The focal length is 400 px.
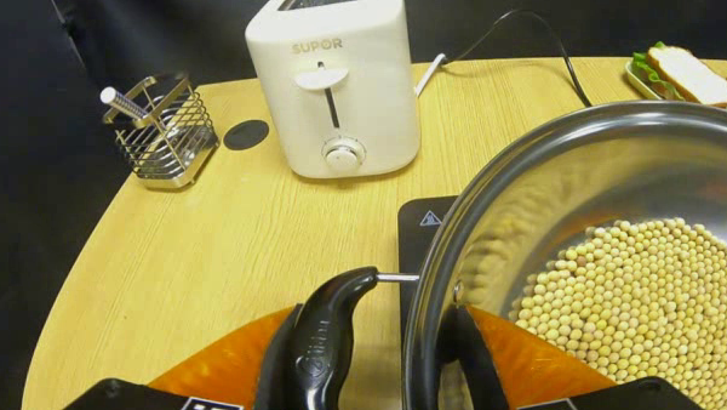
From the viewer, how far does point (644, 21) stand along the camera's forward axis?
1.352 feet

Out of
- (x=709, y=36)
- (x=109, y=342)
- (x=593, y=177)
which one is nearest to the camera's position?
(x=593, y=177)

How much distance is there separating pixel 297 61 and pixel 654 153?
22.1cm

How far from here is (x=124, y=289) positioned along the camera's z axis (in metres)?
0.255

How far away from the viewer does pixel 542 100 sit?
36.8 cm

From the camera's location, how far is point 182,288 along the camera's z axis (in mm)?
253

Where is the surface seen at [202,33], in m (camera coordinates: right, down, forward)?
(-0.235, -0.265, 0.466)

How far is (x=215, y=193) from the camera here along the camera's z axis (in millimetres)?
324

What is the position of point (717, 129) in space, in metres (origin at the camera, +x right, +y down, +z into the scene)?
(0.190, -0.037, 0.139)

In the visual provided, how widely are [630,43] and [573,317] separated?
53.9 cm

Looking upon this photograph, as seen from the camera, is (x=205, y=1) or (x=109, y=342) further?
(x=205, y=1)

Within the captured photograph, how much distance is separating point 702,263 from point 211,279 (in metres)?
0.315

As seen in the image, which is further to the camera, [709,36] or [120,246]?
[709,36]

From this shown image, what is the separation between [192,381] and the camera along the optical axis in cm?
9.0

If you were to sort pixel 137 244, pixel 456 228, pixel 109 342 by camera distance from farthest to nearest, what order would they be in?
pixel 137 244
pixel 109 342
pixel 456 228

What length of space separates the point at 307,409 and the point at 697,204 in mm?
235

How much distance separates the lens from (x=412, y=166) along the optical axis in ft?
1.053

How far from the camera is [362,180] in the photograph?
12.34 inches

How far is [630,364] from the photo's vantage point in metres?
0.137

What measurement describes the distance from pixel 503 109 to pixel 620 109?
0.720 ft

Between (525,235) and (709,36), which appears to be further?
(709,36)

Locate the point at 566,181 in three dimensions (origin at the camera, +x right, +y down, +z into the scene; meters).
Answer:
(0.097, -0.010, 0.168)

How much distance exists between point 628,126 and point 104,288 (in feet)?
1.227
